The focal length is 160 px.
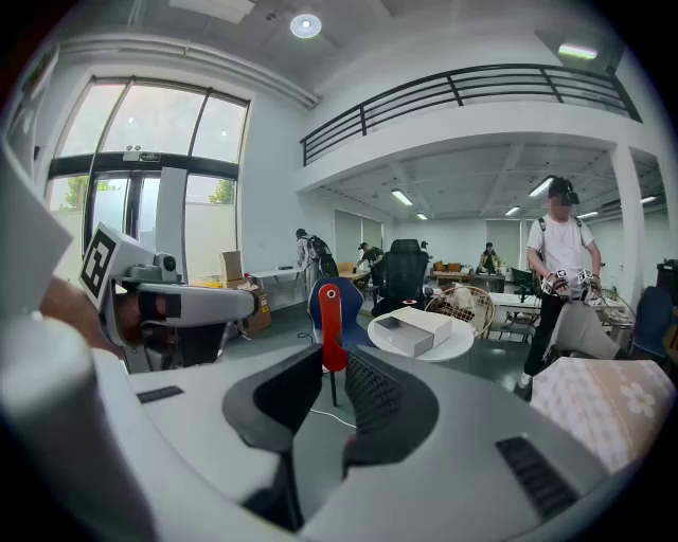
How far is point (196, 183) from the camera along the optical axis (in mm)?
2103

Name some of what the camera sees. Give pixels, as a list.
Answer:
- utility knife (331, 317)

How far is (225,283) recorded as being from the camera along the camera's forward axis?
212.0 cm

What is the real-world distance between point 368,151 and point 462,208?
14.414ft

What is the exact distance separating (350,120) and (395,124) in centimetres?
108.2

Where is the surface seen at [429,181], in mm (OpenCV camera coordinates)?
(2093, -1958, 3047)

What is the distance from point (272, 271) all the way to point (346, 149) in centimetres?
243.4

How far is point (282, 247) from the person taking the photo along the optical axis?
121.72 inches

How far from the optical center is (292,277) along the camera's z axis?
3052 millimetres

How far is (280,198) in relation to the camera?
2980mm

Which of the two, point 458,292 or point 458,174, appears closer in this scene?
point 458,292

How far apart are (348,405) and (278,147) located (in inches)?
164.43

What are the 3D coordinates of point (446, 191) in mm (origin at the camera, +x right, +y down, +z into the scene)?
(2809, -1978, 3384)

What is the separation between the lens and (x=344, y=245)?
15.296ft

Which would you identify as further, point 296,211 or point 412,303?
point 296,211

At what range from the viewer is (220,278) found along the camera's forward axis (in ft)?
7.925

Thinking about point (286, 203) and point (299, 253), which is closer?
point (299, 253)

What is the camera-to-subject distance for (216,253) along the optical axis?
8.190 ft
